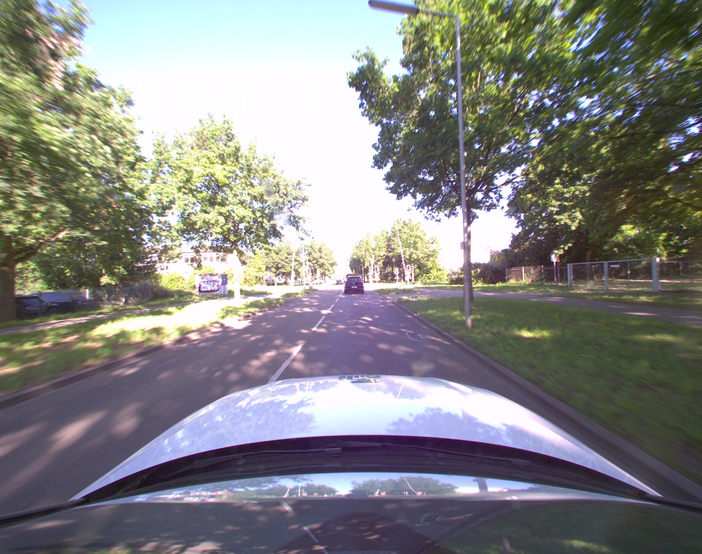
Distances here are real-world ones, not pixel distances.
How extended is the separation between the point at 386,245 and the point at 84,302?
154ft

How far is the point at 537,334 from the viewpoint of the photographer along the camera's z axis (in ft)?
19.6

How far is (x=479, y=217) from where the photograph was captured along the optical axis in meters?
13.4

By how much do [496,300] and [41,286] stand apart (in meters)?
36.0

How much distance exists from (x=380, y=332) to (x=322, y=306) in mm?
7396

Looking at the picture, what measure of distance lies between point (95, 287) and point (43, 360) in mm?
26702

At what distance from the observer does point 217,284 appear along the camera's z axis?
96.6 ft

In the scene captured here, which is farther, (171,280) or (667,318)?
(171,280)

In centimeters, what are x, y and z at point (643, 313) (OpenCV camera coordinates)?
(830, 109, 757)

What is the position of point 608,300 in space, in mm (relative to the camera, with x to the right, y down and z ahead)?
(10267, 1028, 10675)

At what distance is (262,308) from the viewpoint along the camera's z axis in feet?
45.6

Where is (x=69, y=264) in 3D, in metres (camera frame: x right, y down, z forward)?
(-23.82, -0.89, 21.82)

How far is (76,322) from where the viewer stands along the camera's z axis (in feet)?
35.6

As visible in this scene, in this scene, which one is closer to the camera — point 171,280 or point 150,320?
point 150,320

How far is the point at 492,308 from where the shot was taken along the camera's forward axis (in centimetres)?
944

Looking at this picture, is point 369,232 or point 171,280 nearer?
point 171,280

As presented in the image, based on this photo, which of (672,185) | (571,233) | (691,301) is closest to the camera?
(691,301)

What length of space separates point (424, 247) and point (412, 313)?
3934 cm

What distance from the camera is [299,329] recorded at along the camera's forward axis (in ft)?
26.4

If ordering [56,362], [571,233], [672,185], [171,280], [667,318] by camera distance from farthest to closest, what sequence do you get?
[171,280]
[571,233]
[672,185]
[667,318]
[56,362]

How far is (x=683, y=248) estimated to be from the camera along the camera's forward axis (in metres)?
30.6

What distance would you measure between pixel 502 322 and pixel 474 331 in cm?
145

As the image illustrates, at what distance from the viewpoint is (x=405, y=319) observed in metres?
9.38
